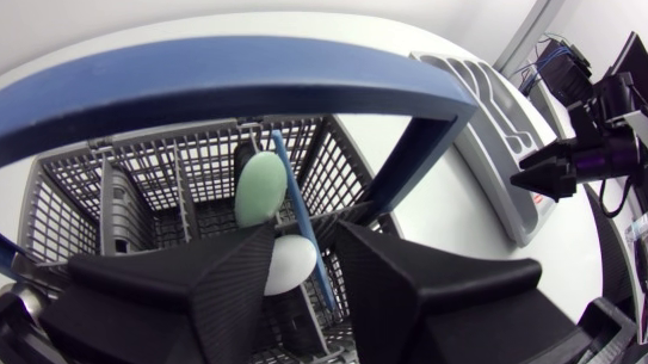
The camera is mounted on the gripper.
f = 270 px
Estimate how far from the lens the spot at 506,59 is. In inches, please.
25.6 in

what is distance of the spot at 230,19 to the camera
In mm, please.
416 mm

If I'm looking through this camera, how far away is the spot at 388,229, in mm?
159 mm

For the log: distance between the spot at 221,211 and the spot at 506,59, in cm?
89.3 cm

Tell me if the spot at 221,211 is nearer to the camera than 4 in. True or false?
false

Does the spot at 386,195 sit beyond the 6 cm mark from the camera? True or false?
true

